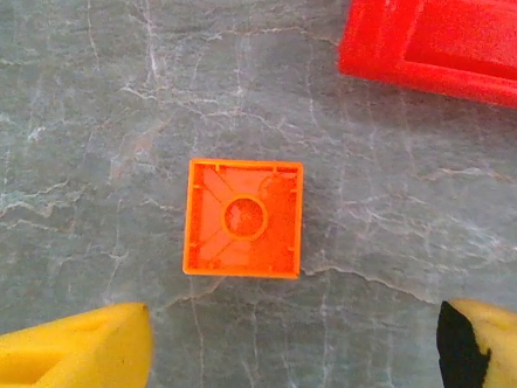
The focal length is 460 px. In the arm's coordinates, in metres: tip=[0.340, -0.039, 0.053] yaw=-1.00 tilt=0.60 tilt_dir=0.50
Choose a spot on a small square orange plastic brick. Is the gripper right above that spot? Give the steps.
Small square orange plastic brick: pixel (245, 217)
Going straight down, the gripper lands at: (283, 292)
Gap right in the picture ≈ -0.011 m
Gap up in the picture ≈ 0.022 m
Picture right, in the arm's axes = (cos(yaw), sin(yaw)) = (cos(-1.00), sin(-1.00)) = (0.540, -0.841)
Picture up, in the arm's axes = (-sin(yaw), cos(yaw)) = (0.841, 0.540)
Move = gap right × picture right + gap up × picture up = -0.011 × (0.540, -0.841) + 0.022 × (0.841, 0.540) = (0.013, 0.021) m
New position = tip + move = (0.340, -0.039) + (0.013, 0.021) = (0.353, -0.018) m
Distance to move = √(0.013² + 0.021²) = 0.025 m
Lined up (within 0.02 m)? 0.025 ≥ 0.02, so no
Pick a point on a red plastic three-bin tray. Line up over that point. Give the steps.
Red plastic three-bin tray: pixel (381, 14)
Going straight down, the gripper lands at: (283, 292)
Gap right in the picture ≈ 0.022 m
Gap up in the picture ≈ 0.067 m
Picture right, in the arm's axes = (cos(yaw), sin(yaw)) = (cos(-1.00), sin(-1.00)) = (0.540, -0.841)
Picture up, in the arm's axes = (-sin(yaw), cos(yaw)) = (0.841, 0.540)
Move = gap right × picture right + gap up × picture up = 0.022 × (0.540, -0.841) + 0.067 × (0.841, 0.540) = (0.068, 0.018) m
New position = tip + move = (0.340, -0.039) + (0.068, 0.018) = (0.408, -0.021) m
Distance to move = √(0.068² + 0.018²) = 0.070 m
Lined up already (within 0.02 m)? 0.070 ≥ 0.02, so no
